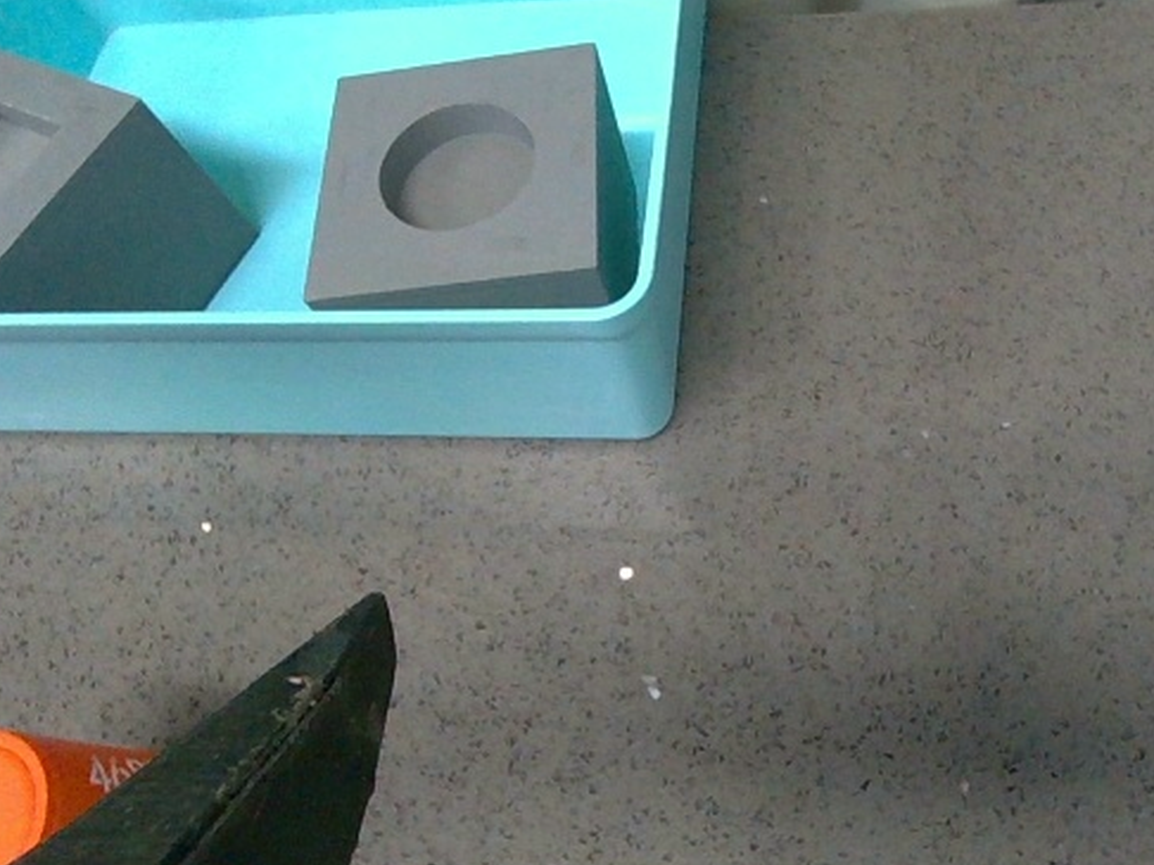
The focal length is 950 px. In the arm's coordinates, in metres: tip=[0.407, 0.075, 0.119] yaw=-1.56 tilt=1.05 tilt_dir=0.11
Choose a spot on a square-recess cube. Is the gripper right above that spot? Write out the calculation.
Square-recess cube: at (70, 205)
Spot straight below the gripper: (819, 829)
Error right in the picture ≈ -0.238 m
Error up in the picture ≈ 0.184 m
Picture right, in the arm's axes = (cos(yaw), sin(yaw)) = (cos(-1.56), sin(-1.56)) = (0.011, -1.000)
Picture up, in the arm's axes = (-sin(yaw), cos(yaw)) = (1.000, 0.011)
Move = error right × picture right + error up × picture up = -0.238 × (0.011, -1.000) + 0.184 × (1.000, 0.011) = (0.181, 0.240) m
Target = tip + move = (0.407, 0.075) + (0.181, 0.240) = (0.588, 0.315) m
Length of the move = √(0.181² + 0.240²) = 0.301 m
Lined up (within 0.02 m)? 0.301 ≥ 0.02, so no
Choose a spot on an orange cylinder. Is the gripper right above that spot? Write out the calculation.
Orange cylinder: at (1, 787)
Spot straight below the gripper: (819, 829)
Error right in the picture ≈ -0.197 m
Error up in the picture ≈ 0.000 m
Picture right, in the arm's axes = (cos(yaw), sin(yaw)) = (cos(-1.56), sin(-1.56)) = (0.011, -1.000)
Picture up, in the arm's axes = (-sin(yaw), cos(yaw)) = (1.000, 0.011)
Move = error right × picture right + error up × picture up = -0.197 × (0.011, -1.000) + 0.000 × (1.000, 0.011) = (-0.002, 0.197) m
Target = tip + move = (0.407, 0.075) + (-0.002, 0.197) = (0.405, 0.272) m
Length of the move = √((-0.002)² + 0.197²) = 0.197 m
Lined up (within 0.02 m)? 0.197 ≥ 0.02, so no
